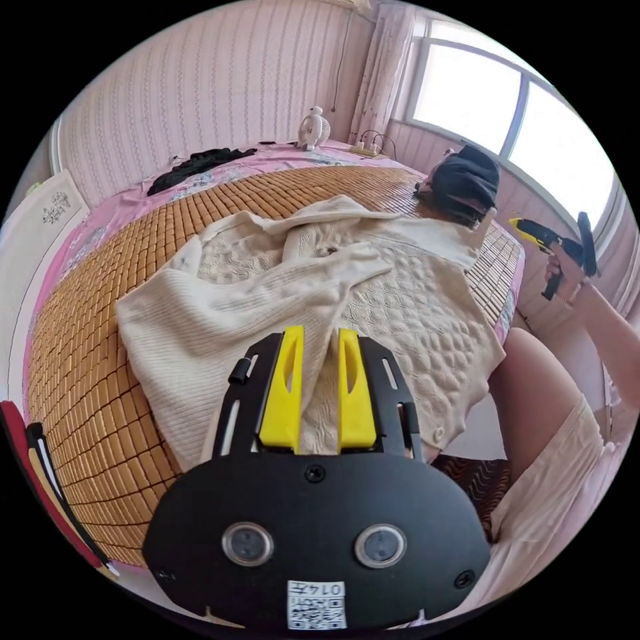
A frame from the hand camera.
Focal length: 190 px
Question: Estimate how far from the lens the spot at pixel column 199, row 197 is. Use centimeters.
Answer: 45.6

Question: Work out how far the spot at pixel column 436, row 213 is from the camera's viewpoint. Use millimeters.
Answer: 536

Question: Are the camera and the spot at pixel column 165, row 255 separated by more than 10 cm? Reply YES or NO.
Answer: YES

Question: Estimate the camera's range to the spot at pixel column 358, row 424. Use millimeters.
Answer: 66

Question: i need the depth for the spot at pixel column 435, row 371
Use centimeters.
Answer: 20.6

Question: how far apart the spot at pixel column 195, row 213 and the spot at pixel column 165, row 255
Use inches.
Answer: 7.3

